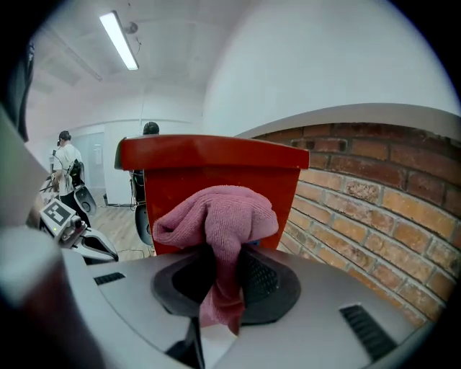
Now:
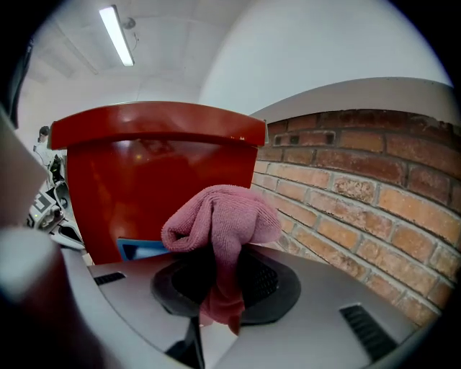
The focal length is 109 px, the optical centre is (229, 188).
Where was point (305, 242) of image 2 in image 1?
[321, 237]
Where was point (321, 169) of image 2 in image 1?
[335, 173]
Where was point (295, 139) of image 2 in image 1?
[311, 145]
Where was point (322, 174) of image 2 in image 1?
[335, 178]
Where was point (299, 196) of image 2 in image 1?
[315, 197]
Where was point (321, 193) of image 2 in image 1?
[335, 194]
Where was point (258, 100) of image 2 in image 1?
[278, 110]
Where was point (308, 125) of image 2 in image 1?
[323, 133]
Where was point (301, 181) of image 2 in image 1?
[317, 184]
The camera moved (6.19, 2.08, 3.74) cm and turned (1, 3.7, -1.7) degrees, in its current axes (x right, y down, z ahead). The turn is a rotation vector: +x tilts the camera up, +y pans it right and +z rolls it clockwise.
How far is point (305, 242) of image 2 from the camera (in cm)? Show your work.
In image 1: (321, 237)
Lens distortion: too large to triangulate
Depth by eye ~ 26.9 cm
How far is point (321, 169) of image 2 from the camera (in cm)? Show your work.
In image 1: (335, 173)
Lens distortion: too large to triangulate
Depth by eye ~ 24.6 cm
